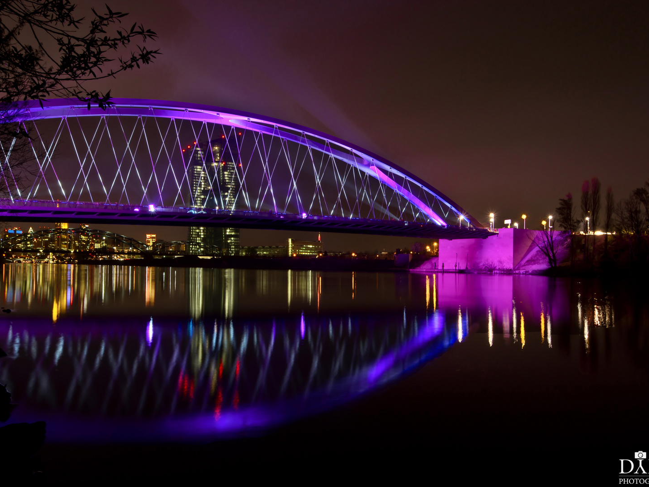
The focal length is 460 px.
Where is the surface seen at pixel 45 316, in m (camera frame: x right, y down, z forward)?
(-9.69, 2.53, 15.97)

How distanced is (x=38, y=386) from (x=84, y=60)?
5.48 m

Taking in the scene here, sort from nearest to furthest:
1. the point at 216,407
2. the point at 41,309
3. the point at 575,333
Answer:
1. the point at 216,407
2. the point at 575,333
3. the point at 41,309

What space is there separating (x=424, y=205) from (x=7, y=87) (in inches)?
2023

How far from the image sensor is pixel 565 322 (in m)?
14.7

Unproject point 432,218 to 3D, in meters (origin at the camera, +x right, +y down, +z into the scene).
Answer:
(12.60, -2.92, 53.73)

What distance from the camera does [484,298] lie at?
23242 mm

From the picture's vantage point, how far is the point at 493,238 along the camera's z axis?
194 ft

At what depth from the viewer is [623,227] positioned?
4928 centimetres

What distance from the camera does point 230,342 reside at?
36.3ft

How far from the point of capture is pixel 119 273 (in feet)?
183

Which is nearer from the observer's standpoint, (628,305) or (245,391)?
(245,391)

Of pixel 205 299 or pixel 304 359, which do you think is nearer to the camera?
pixel 304 359

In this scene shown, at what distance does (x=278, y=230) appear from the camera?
40.9 meters

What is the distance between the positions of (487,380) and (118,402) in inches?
227

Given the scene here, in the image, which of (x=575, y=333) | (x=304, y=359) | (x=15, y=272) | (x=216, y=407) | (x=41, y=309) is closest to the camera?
(x=216, y=407)

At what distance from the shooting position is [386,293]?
27238 millimetres

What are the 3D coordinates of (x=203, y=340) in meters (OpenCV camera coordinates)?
(-2.97, 2.38, 11.27)

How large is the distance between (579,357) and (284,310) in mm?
11384

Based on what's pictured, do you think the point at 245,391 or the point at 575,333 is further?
the point at 575,333

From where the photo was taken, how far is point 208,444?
16.5 feet

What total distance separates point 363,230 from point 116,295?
929 inches

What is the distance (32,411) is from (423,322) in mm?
11293
